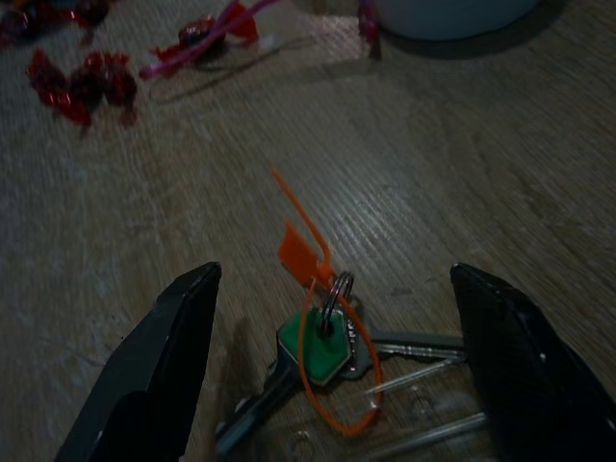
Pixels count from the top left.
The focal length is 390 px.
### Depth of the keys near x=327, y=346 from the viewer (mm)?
112

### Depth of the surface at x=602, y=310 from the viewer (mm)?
105

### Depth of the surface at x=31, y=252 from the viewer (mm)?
164

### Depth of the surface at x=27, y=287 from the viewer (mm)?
155

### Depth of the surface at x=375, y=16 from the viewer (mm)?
174

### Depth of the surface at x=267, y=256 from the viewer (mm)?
138

